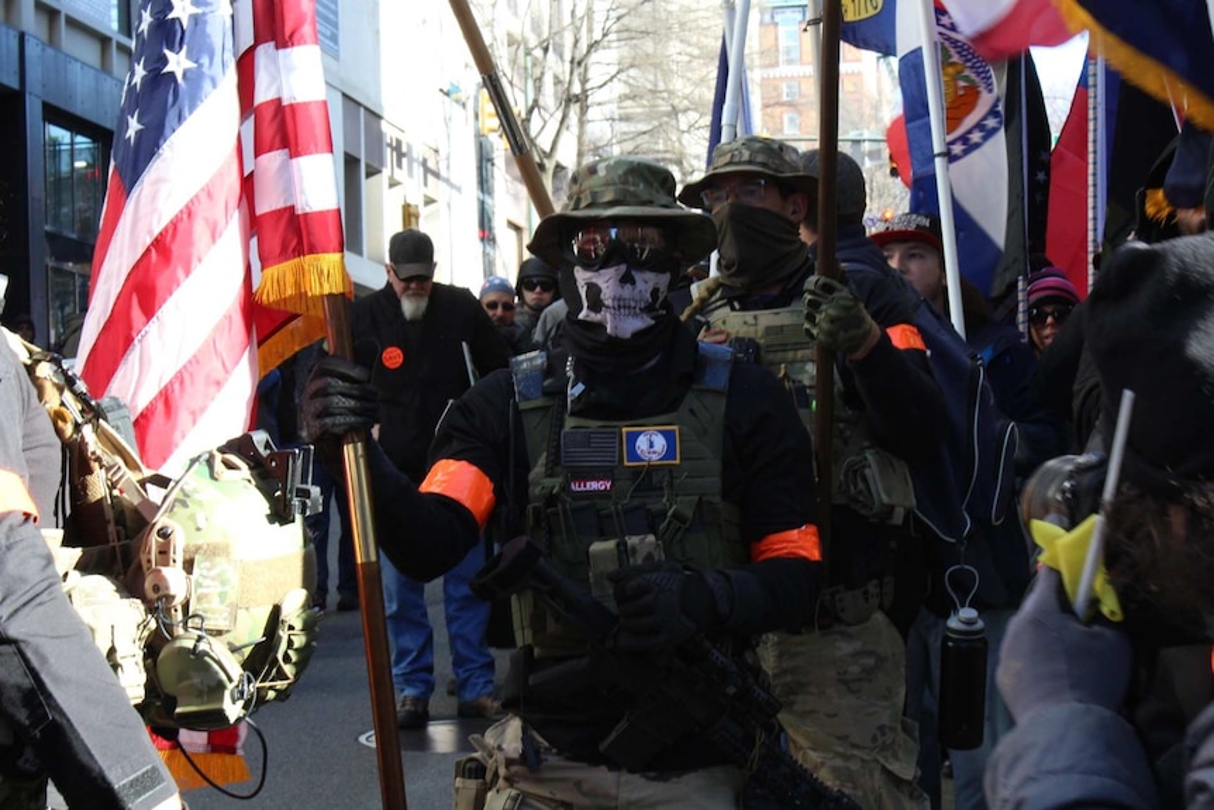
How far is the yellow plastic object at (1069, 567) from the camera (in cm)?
164.8
